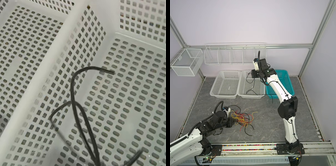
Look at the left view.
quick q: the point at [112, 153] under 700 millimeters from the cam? yes
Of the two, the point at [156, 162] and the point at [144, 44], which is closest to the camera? point at [156, 162]
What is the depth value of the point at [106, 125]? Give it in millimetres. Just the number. 350
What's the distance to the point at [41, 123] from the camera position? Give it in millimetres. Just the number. 323
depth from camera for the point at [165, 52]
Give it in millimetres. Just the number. 358
